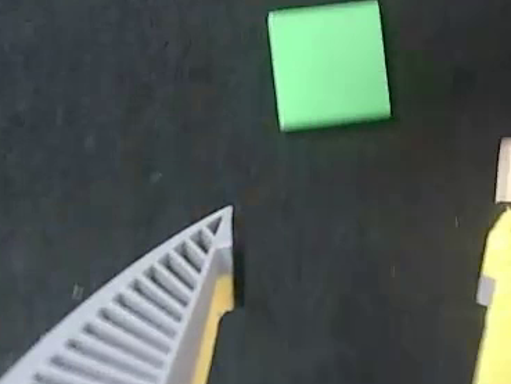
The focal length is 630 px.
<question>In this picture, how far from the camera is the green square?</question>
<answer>About 19.4 centimeters</answer>
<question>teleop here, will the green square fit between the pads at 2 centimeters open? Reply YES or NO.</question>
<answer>NO</answer>
